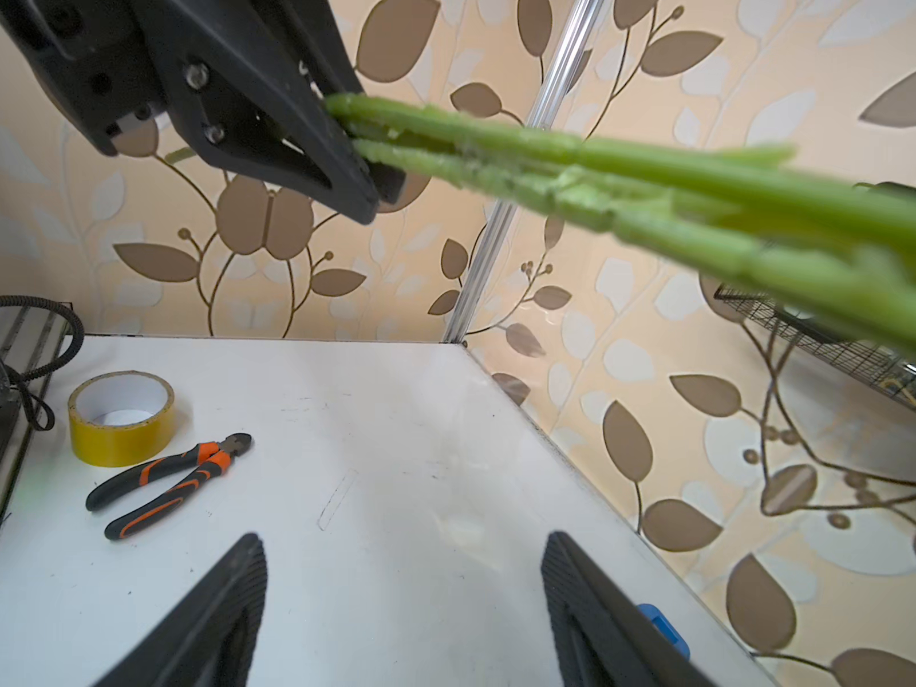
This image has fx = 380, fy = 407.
fingertip plane to the orange-handled pliers at (213,460) - 0.26 meters
TCP lateral offset to the orange-handled pliers at (213,460) - left: 0.21 meters
